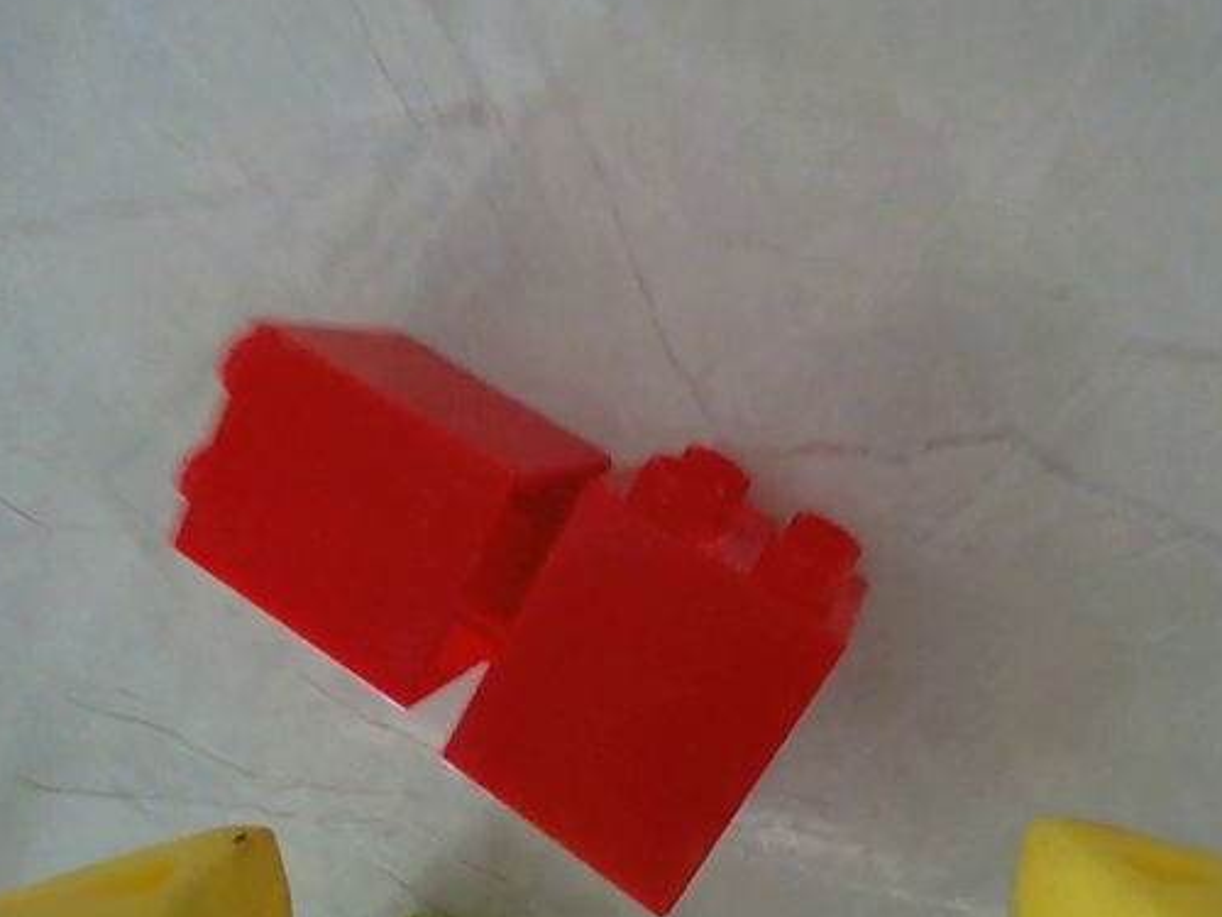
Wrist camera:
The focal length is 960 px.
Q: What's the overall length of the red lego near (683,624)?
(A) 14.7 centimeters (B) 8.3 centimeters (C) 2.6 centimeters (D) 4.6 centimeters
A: D
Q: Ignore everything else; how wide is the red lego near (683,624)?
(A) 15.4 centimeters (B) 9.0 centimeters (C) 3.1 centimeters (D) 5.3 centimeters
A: C
